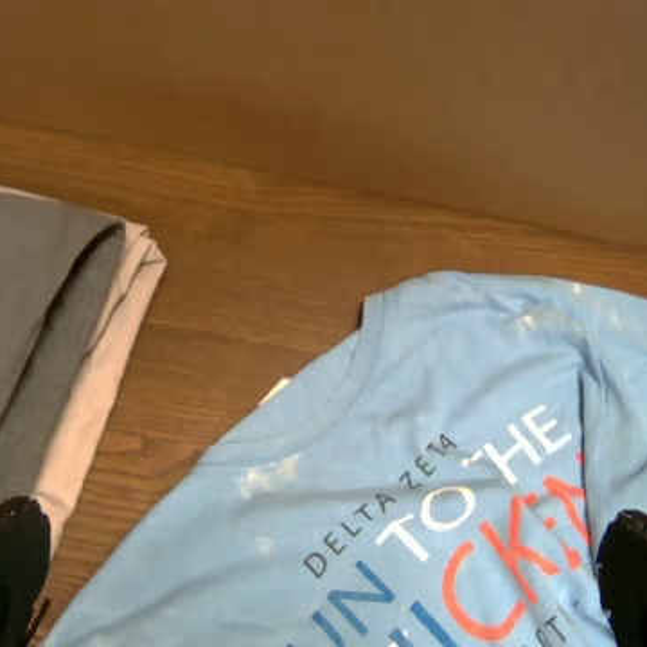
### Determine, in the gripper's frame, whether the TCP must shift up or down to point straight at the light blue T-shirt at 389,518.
Down.

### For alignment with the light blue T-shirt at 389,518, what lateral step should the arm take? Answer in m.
0.041 metres right.

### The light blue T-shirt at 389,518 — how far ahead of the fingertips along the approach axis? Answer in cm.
~22.9 centimetres.

